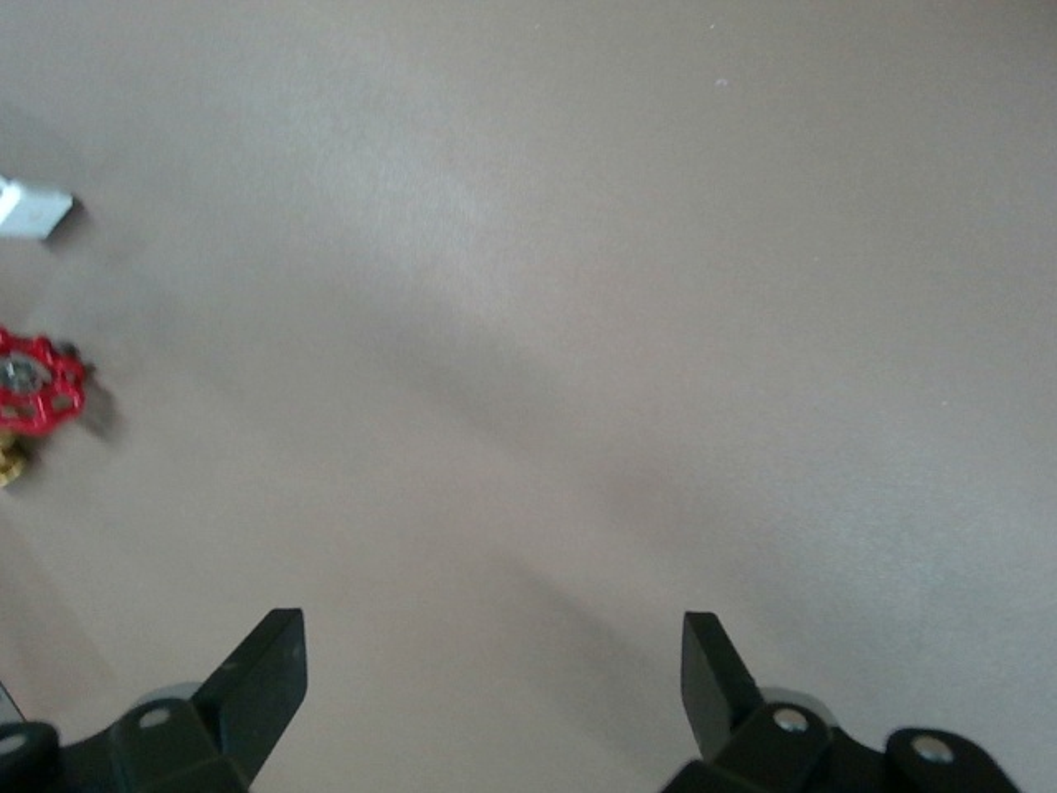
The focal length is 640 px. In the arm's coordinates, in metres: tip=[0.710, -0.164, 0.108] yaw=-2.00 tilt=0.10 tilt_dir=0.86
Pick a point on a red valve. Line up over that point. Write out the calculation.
Red valve: at (42, 379)
Going straight down, the gripper lands at: (534, 532)
Error right in the picture ≈ -0.207 m
Error up in the picture ≈ 0.069 m
Picture right, in the arm's axes = (cos(yaw), sin(yaw)) = (cos(-2.00), sin(-2.00)) = (-0.416, -0.909)
Picture up, in the arm's axes = (-sin(yaw), cos(yaw)) = (0.909, -0.416)
Move = error right × picture right + error up × picture up = -0.207 × (-0.416, -0.909) + 0.069 × (0.909, -0.416) = (0.149, 0.159) m
Goal = tip + move = (0.710, -0.164) + (0.149, 0.159) = (0.859, -0.005) m
Length of the move = √(0.149² + 0.159²) = 0.218 m
Lined up to begin with (within 0.02 m)? 0.218 ≥ 0.02, so no
